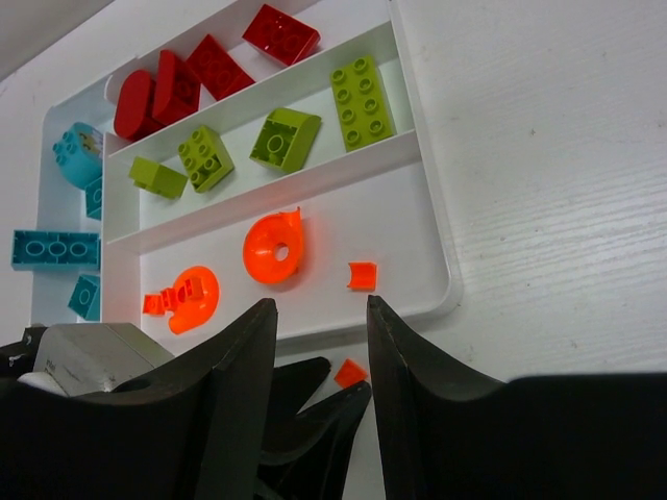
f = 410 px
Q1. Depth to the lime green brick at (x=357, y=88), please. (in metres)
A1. 0.268 metres.

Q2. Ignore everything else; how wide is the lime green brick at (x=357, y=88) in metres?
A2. 0.032 metres.

